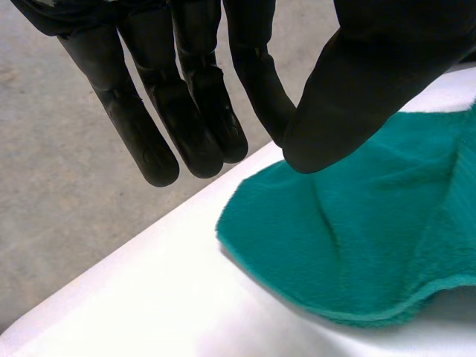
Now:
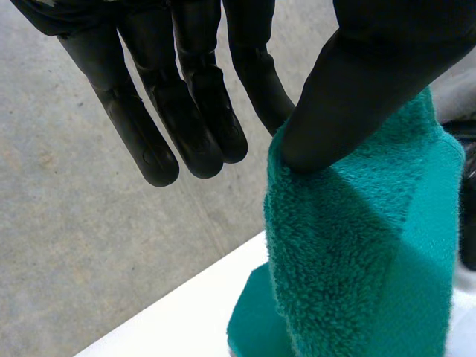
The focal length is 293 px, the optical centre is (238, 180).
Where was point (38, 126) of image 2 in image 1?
out of view
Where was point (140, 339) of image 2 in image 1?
[134, 257]
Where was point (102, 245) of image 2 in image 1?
[85, 170]
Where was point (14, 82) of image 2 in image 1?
out of view
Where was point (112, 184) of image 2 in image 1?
[88, 105]
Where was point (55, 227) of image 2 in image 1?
[31, 152]
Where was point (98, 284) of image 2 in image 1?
[87, 211]
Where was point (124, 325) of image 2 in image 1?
[119, 249]
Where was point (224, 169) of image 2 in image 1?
hidden
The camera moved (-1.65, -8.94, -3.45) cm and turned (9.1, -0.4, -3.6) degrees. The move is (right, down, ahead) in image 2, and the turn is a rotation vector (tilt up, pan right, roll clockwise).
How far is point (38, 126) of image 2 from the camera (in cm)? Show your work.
Match in image 1: out of view, so can't triangulate
Depth by eye ≈ 61.2 cm
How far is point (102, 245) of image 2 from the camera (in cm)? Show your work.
Match in image 1: (85, 170)
Lens distortion: small
Without the rotation = (85, 170) rotated by (-9.1, 0.4, 3.6) degrees = (86, 207)
Disparity in y = 207 − 245 = -38 px
Pixels from centre = 207 − 180 = 27 px
Depth = (focal length × move down − pixels from centre × move ahead) / disparity = (293 × (-8.94) − 27 × (-3.45)) / (-38) = (-2619.42 − (-93.15)) / (-38) = -2526.27 / (-38) = 66.5 cm
